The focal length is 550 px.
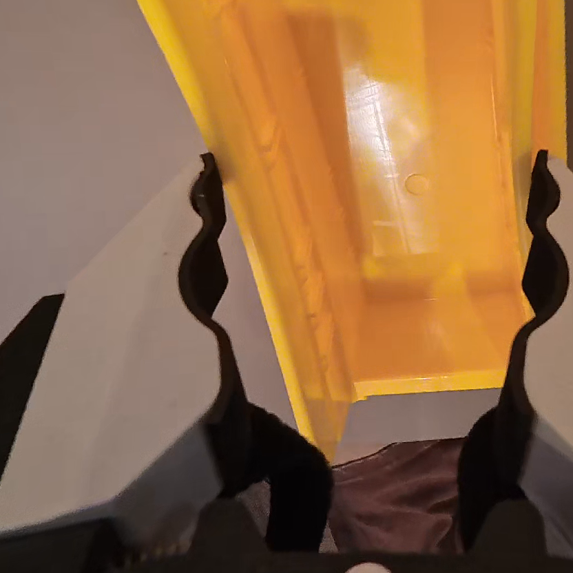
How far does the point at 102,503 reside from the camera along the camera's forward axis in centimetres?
6.9

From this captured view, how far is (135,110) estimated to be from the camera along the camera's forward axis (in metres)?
0.303

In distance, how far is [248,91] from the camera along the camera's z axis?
0.162 meters

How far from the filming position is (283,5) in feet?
0.669

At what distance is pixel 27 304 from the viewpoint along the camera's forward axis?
1.383ft

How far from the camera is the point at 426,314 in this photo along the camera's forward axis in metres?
0.279

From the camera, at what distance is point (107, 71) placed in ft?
0.957
